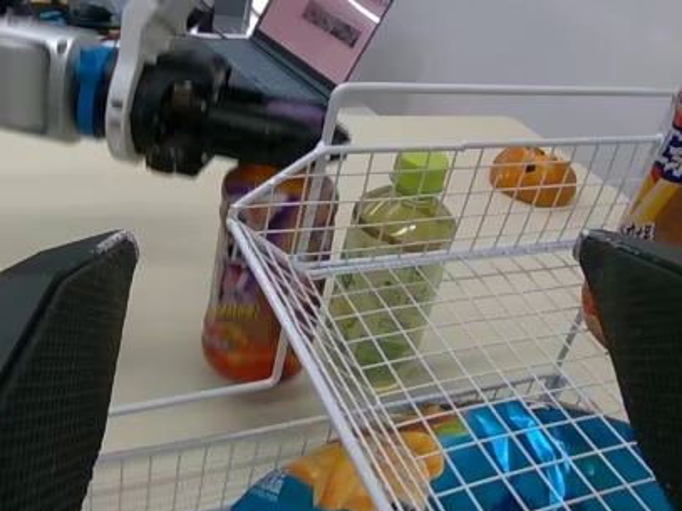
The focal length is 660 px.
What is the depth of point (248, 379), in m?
0.40
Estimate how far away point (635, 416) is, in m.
0.09
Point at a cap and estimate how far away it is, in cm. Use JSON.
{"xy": [421, 171], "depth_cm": 33.5}
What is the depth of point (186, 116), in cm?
33.6
